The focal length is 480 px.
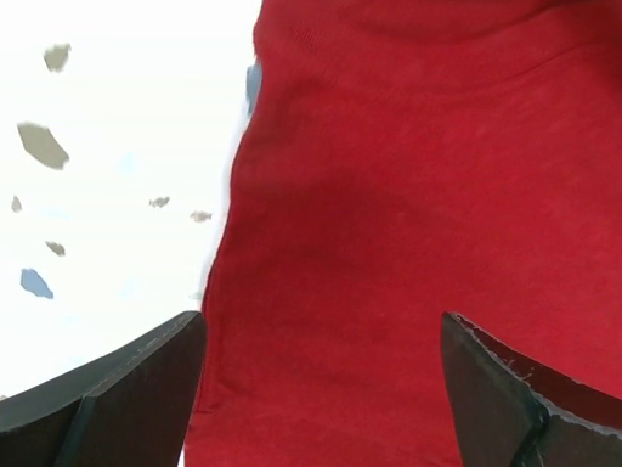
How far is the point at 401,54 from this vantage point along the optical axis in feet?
0.601

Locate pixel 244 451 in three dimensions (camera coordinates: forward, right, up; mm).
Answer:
(222, -31, -102)

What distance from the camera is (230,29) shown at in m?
0.181

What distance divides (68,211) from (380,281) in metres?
0.130

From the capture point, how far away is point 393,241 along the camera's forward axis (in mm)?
202

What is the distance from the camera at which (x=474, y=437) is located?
0.106 metres

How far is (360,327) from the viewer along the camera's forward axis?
21.0 cm

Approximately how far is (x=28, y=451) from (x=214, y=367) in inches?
5.81

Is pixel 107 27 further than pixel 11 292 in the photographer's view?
No

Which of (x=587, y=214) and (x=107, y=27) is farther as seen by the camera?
(x=587, y=214)

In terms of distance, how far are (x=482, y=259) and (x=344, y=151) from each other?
3.09 inches

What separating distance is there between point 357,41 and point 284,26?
2.8 cm

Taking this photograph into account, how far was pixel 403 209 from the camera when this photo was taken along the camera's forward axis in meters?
0.198

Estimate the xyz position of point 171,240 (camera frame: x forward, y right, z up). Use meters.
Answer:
(0.198, -0.057, -0.003)

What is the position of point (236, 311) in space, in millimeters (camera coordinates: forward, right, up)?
(206, -32, -34)

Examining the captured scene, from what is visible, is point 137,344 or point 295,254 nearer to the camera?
point 137,344

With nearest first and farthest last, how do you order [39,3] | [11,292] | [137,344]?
[137,344] → [39,3] → [11,292]

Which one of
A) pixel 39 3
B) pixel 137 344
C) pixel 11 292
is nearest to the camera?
pixel 137 344

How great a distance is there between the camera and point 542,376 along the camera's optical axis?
0.289 ft

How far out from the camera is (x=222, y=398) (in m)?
0.215

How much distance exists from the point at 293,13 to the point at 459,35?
65 millimetres

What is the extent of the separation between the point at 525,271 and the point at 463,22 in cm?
11.0

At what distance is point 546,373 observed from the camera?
0.090 metres
